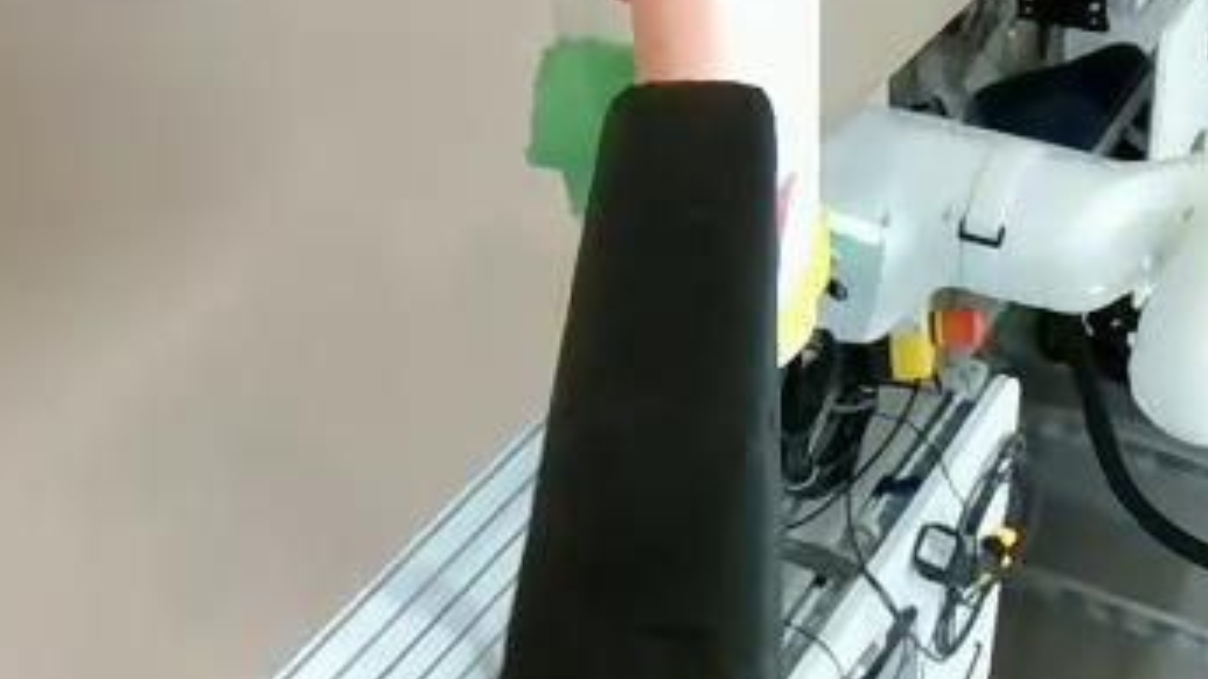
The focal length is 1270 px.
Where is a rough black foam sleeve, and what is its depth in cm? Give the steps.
Pixel: (642, 631)
Opposite edges: (537, 495), (779, 495)
Apparent size = 779 − 537 = 242 px
True size ≈ 1.8 cm
Depth = focal length × true size ÷ apparent size = 1270 × 1.8 ÷ 242 = 9.4 cm
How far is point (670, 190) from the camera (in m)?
0.120
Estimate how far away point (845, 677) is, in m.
1.101
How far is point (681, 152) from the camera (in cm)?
12.5
